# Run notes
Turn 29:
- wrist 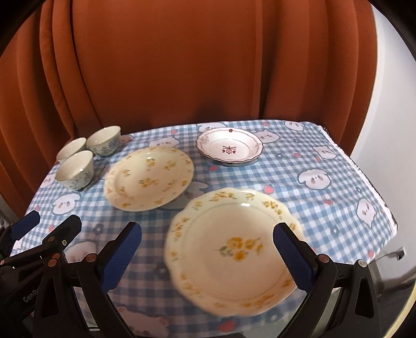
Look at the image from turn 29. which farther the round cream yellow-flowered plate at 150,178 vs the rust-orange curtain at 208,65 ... rust-orange curtain
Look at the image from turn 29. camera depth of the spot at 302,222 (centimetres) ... 26.3
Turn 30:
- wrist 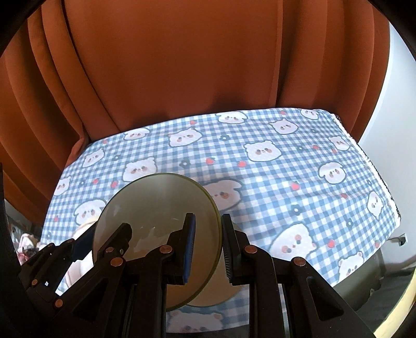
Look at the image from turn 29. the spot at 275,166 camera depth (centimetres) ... 38.3
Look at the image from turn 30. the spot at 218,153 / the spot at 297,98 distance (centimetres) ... 42.1
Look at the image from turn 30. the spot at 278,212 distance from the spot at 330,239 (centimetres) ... 13.8
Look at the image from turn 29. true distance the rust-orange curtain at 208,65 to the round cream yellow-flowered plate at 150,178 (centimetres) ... 37.8
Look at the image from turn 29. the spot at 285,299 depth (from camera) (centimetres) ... 16.4
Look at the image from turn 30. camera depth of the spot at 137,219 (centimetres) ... 14.9
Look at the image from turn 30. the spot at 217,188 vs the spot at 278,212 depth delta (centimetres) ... 4.7
